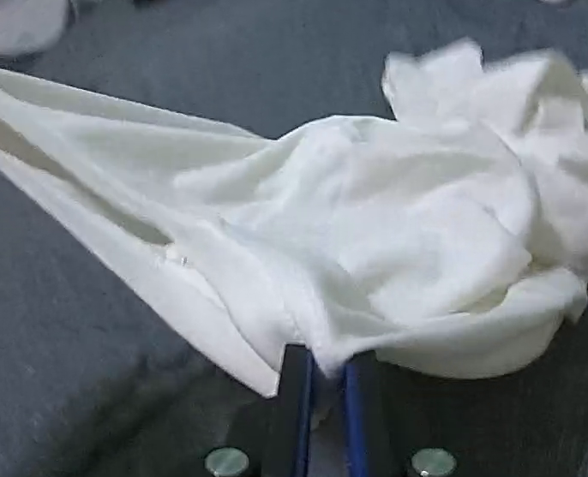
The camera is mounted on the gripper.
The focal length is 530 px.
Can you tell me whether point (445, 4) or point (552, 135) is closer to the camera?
point (552, 135)
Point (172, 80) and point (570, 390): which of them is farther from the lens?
point (172, 80)
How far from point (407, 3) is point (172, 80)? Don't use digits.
thirty-four centimetres
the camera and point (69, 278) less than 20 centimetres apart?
no
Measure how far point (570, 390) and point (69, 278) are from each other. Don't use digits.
forty-six centimetres
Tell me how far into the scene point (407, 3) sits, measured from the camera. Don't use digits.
sixty-three centimetres
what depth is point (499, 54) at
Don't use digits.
forty-nine centimetres
